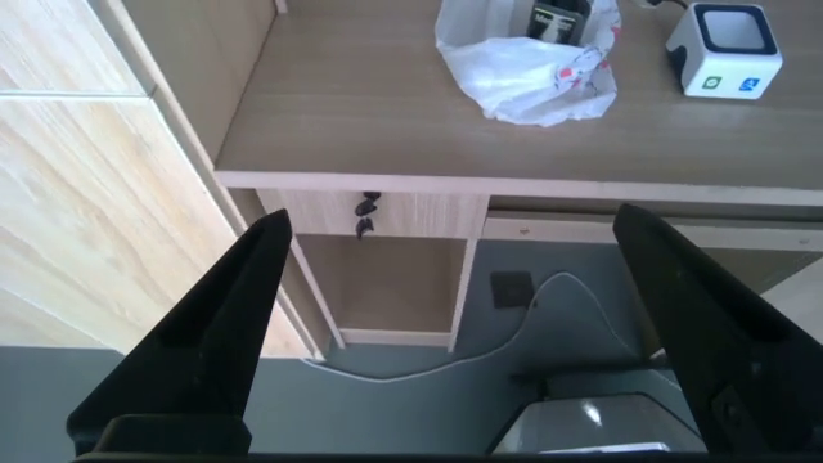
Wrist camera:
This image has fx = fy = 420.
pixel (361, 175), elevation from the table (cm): 0.0
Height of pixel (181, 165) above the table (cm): 2.6
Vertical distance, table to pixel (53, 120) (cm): 8.6
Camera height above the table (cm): 36.0
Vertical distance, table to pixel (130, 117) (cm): 9.2
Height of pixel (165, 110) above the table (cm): 9.3
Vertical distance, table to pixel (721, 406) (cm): 27.0
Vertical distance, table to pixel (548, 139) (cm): 0.0
